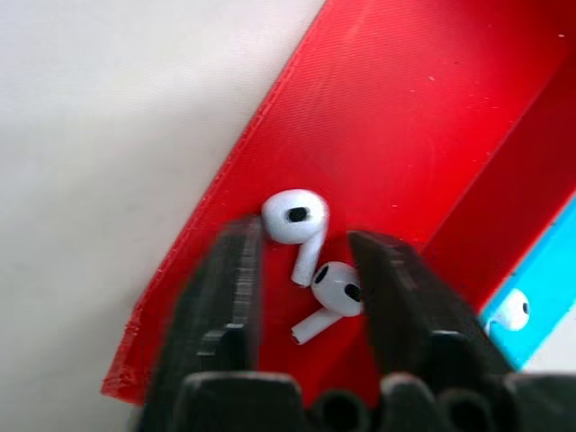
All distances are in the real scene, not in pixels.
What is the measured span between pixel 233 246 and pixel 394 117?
0.066 metres

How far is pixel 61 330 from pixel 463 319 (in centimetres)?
9.8

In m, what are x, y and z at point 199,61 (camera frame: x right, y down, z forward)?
(-0.022, -0.041, 0.093)

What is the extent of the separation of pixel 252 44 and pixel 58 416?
115 millimetres

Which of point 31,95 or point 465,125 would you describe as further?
point 465,125

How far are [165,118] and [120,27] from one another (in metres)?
0.024

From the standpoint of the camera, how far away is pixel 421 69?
107mm

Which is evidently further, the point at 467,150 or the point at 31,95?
the point at 467,150

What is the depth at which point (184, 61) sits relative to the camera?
0.303 feet

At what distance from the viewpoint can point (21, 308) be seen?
0.091m

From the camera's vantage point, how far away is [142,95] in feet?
0.299

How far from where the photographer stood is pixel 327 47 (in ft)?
0.324

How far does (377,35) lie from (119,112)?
74 mm

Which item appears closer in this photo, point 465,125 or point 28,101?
point 28,101

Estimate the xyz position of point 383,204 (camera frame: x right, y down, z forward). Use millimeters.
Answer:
(32, -4, 114)

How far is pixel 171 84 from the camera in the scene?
0.092 m

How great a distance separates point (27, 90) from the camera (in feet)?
0.278

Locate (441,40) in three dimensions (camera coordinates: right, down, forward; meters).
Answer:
(0.048, -0.054, 0.107)

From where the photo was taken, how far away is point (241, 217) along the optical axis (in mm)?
104

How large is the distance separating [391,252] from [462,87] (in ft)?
0.221

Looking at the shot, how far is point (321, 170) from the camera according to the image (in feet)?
0.348
